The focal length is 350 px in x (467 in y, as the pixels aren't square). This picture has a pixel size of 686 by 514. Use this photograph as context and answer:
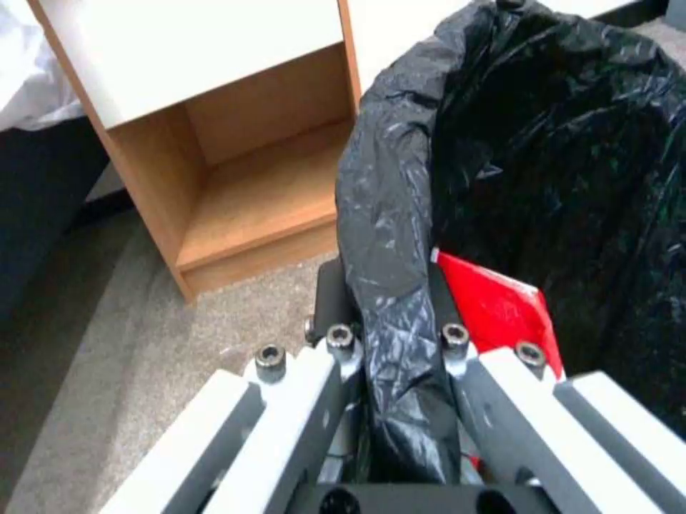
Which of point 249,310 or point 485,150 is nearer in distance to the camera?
point 485,150

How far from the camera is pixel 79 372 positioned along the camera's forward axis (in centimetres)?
62.8

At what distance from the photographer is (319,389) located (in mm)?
78

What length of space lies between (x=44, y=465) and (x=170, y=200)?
0.366m

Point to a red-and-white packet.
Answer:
(501, 308)

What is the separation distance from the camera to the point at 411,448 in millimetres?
78

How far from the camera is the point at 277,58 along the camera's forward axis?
488 mm

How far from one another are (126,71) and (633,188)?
56.2 cm

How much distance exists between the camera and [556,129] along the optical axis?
0.181 meters

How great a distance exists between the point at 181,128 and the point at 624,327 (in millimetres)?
779

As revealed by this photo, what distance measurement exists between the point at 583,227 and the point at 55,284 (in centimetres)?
103.7

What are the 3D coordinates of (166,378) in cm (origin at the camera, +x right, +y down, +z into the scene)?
(-29.1, 15.3, 57.3)

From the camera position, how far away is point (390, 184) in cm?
10.8

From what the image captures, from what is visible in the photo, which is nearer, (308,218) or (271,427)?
(271,427)

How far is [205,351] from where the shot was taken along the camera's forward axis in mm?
590

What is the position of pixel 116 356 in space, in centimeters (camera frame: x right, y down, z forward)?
(-41.2, 13.8, 63.1)

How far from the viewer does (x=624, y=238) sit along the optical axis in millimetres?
194

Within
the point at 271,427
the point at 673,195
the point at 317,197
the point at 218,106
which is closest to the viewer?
the point at 271,427
